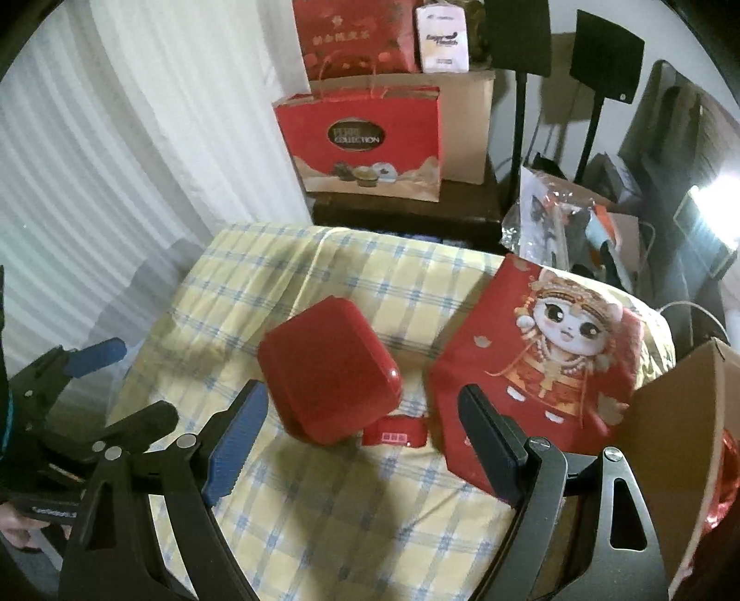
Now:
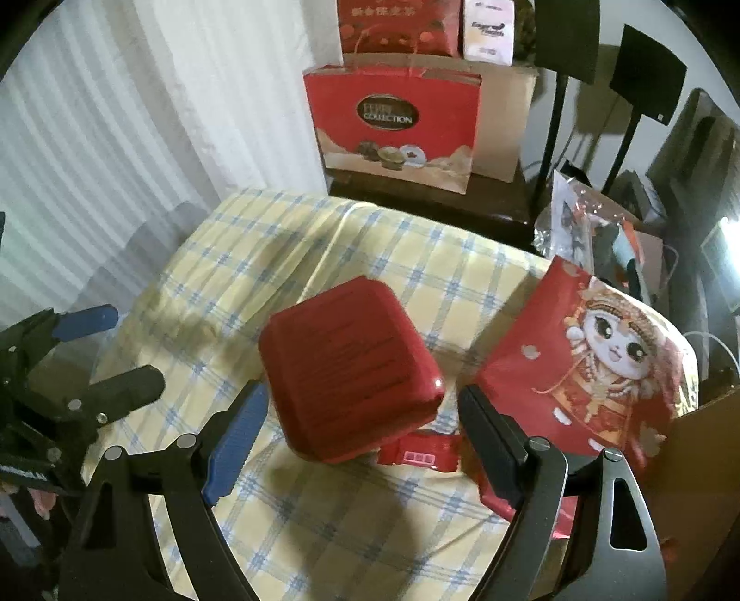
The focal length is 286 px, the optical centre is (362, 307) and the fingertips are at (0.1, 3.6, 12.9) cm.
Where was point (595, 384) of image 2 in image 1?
[547, 363]
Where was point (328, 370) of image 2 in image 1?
[310, 371]
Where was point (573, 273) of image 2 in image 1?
[524, 268]
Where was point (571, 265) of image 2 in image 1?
[522, 260]
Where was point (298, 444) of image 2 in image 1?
[296, 434]
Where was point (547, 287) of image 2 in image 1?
[498, 283]
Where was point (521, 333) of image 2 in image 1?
[474, 326]
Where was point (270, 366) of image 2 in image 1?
[268, 374]
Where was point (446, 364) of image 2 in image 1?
[411, 359]
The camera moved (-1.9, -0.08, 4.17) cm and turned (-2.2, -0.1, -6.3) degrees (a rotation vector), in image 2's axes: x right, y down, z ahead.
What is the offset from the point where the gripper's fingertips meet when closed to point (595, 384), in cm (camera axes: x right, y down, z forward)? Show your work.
In image 1: (547, 363)
Lens distortion: too large to triangulate
Depth by eye ≈ 13.1 cm
Right of the camera ≈ 14.8 cm
Down from the camera ≈ 4.9 cm
From the fingertips = (right, down, depth) − fingertips = (14.8, 4.9, 13.1) − (0.1, 3.6, 12.9) = (14.7, 1.3, 0.2) cm
Between the fingers? no
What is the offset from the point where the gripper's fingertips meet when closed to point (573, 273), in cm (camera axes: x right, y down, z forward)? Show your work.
In image 1: (524, 268)
Lens distortion: too large to triangulate
Depth by eye ≈ 17.5 cm
Right of the camera ≈ 16.3 cm
Down from the camera ≈ -2.6 cm
From the fingertips = (right, down, depth) − fingertips = (16.3, -2.6, 17.5) − (0.1, 3.6, 12.9) = (16.2, -6.2, 4.6) cm
Between the fingers? no
